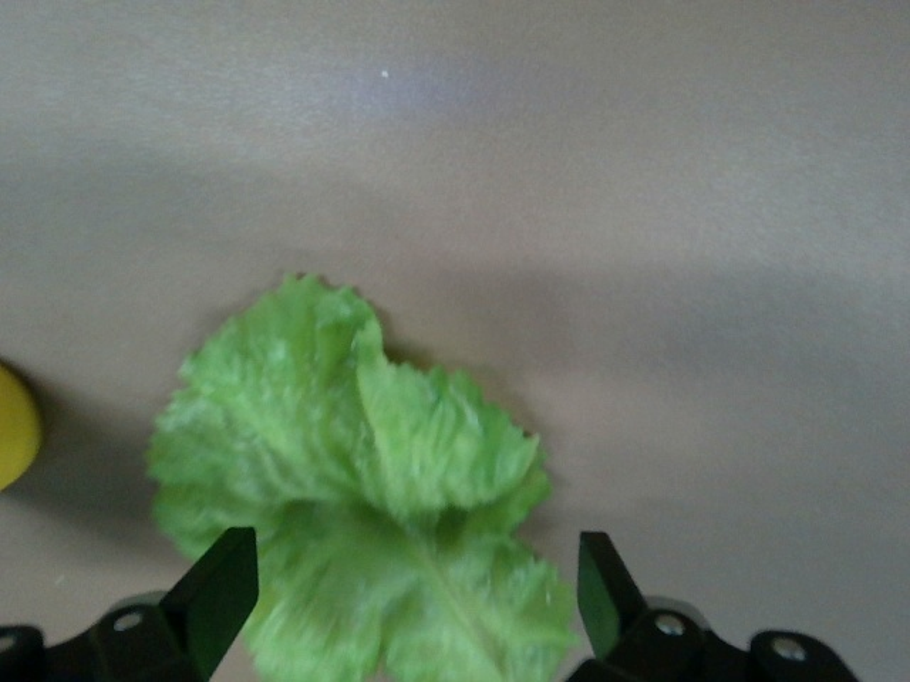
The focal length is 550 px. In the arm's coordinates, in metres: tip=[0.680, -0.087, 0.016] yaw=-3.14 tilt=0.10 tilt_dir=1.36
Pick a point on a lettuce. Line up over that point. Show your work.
Lettuce: at (384, 486)
Going straight down, the gripper lands at: (423, 536)
Error right in the picture ≈ -0.010 m
Error up in the picture ≈ 0.018 m
Picture right, in the arm's axes = (cos(yaw), sin(yaw)) = (cos(-3.14), sin(-3.14)) = (-1.000, -0.002)
Picture up, in the arm's axes = (-sin(yaw), cos(yaw)) = (0.002, -1.000)
Move = error right × picture right + error up × picture up = -0.010 × (-1.000, -0.002) + 0.018 × (0.002, -1.000) = (0.010, -0.018) m
Target = tip + move = (0.680, -0.087) + (0.010, -0.018) = (0.690, -0.105) m
Length of the move = √(0.010² + (-0.018)²) = 0.021 m
Lined up to begin with (within 0.02 m)? 0.021 ≥ 0.02, so no
